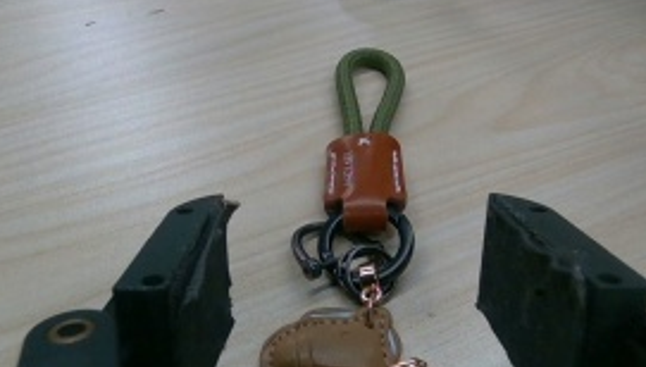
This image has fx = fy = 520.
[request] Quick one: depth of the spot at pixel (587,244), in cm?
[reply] 7.9 cm
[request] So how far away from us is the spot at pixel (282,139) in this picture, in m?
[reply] 0.193 m
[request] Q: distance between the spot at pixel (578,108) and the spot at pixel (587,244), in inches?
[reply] 6.1 in
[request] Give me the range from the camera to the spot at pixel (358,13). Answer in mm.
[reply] 268 mm
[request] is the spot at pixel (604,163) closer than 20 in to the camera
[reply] Yes
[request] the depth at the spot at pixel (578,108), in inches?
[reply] 8.4 in
